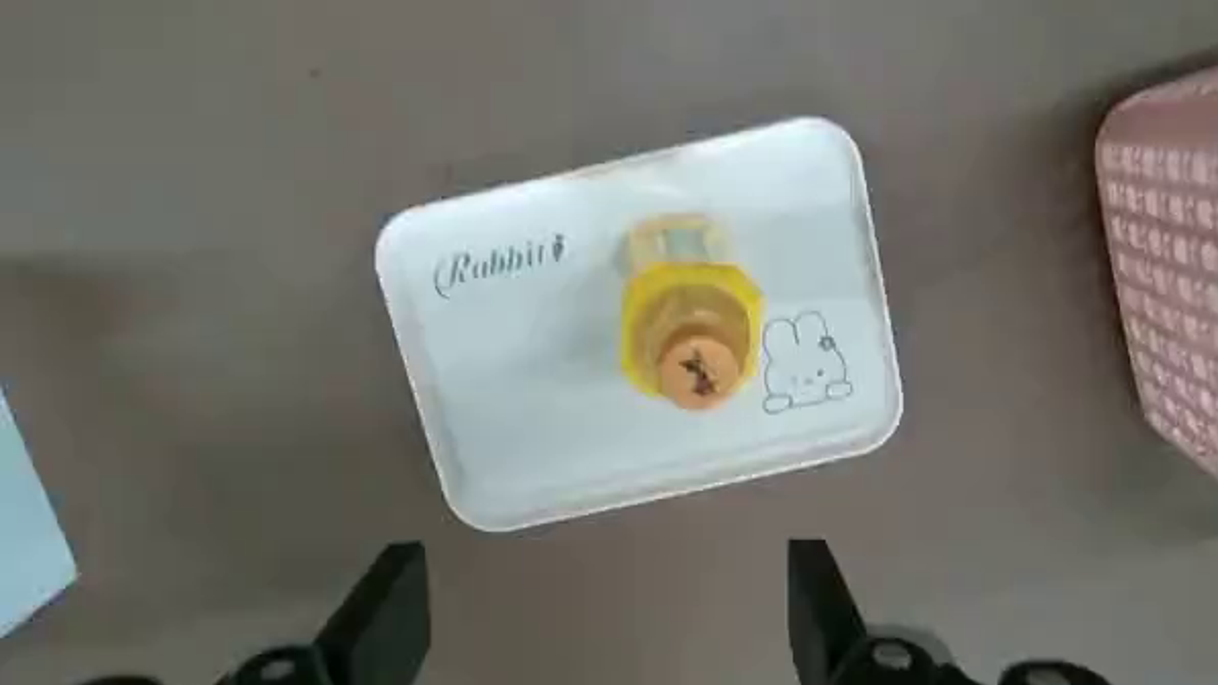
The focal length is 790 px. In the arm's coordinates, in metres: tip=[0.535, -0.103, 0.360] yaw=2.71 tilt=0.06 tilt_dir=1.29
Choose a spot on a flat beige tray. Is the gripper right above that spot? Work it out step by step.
Flat beige tray: pixel (513, 401)
Where the gripper would land: (633, 344)
Error right in the picture ≈ -0.082 m
Error up in the picture ≈ -0.084 m
Picture right, in the arm's axes = (cos(yaw), sin(yaw)) = (cos(2.71), sin(2.71)) = (-0.908, 0.418)
Picture up, in the arm's axes = (-sin(yaw), cos(yaw)) = (-0.418, -0.908)
Move = error right · picture right + error up · picture up = -0.082 · (-0.908, 0.418) + (-0.084) · (-0.418, -0.908) = (0.110, 0.042) m
New position = tip + move = (0.535, -0.103) + (0.110, 0.042) = (0.645, -0.061) m
Distance to move = √(0.110² + 0.042²) = 0.118 m
Lined up (within 0.02 m)? 0.118 ≥ 0.02, so no
